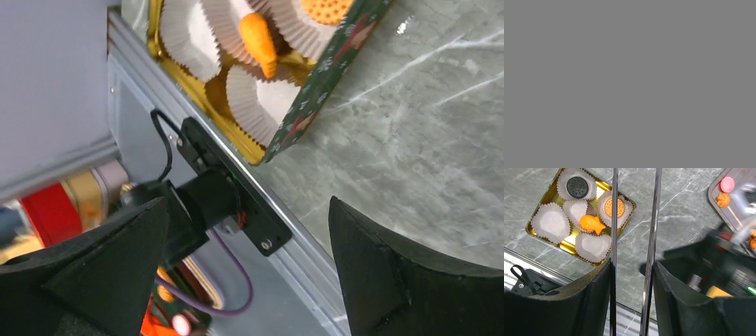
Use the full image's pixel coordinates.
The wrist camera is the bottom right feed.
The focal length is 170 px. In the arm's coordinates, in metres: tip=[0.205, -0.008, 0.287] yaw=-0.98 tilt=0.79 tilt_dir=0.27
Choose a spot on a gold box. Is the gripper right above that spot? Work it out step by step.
Gold box: pixel (568, 242)
Spot straight below the gripper: (604, 235)
Error right in the picture ≈ -0.082 m
Error up in the picture ≈ -0.015 m
Picture right, in the arm's axes = (cos(yaw), sin(yaw)) = (cos(-0.98), sin(-0.98)) = (0.557, -0.830)
Picture up, in the arm's axes = (-sin(yaw), cos(yaw)) = (0.830, 0.557)
Move = error right × picture right + error up × picture up = -0.082 × (0.557, -0.830) + (-0.015) × (0.830, 0.557) = (-0.058, 0.060) m
New position = tip + move = (0.205, -0.008) + (-0.058, 0.060) = (0.147, 0.052) m
Distance to move = √((-0.058)² + 0.060²) = 0.083 m
Lined up (within 0.02 m)? 0.083 ≥ 0.02, so no
